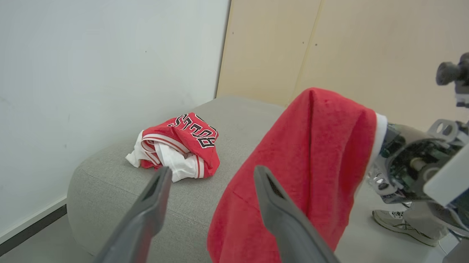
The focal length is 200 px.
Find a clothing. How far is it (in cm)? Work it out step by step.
Pixel: (175, 144)
Edges: (126, 155), (214, 142)
Span in the image = sqrt((214 - 126)^2 + (155 - 142)^2) = 89 px
Real span: about 20.1 cm
Depth = focal length * real span / span in the image = 200 * 20.1 / 89 = 45.2 cm
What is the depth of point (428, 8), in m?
1.039
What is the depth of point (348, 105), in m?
0.171
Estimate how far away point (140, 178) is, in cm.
43.3
